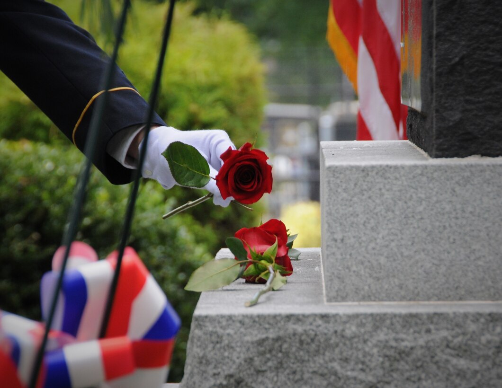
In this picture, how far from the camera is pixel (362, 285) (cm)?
92 cm
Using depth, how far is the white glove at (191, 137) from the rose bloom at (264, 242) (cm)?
15 cm
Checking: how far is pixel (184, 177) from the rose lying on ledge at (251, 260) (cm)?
12 cm
